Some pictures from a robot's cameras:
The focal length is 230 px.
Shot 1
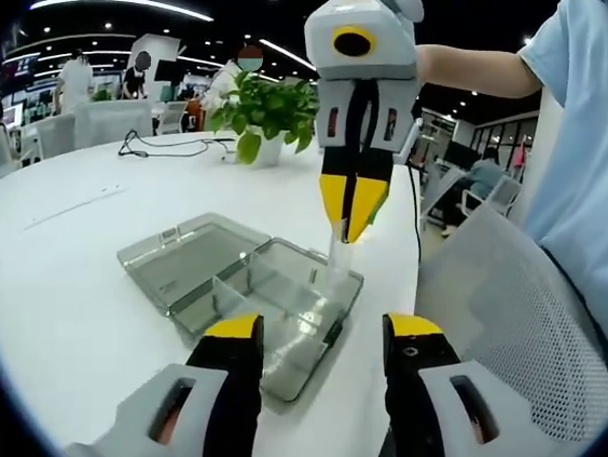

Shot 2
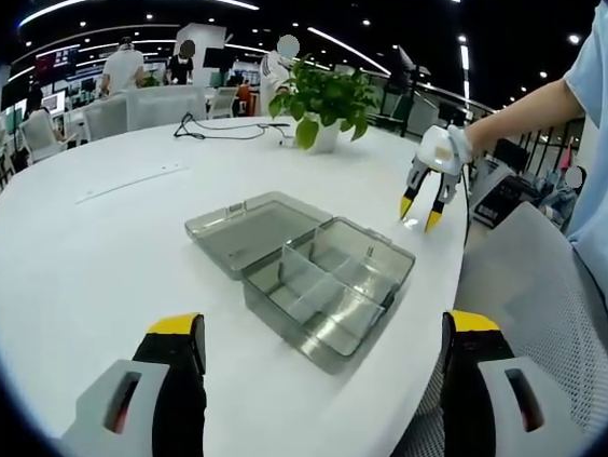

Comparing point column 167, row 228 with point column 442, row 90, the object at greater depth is point column 442, row 90.
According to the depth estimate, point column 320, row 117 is 24 inches from the camera.
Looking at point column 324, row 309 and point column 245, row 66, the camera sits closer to point column 324, row 309.
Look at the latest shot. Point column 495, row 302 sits 8 inches from the camera.
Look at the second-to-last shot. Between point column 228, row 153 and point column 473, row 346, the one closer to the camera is point column 473, row 346.
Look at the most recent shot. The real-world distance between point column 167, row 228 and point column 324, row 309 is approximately 9 inches.
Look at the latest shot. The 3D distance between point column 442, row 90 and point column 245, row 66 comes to 180 inches.
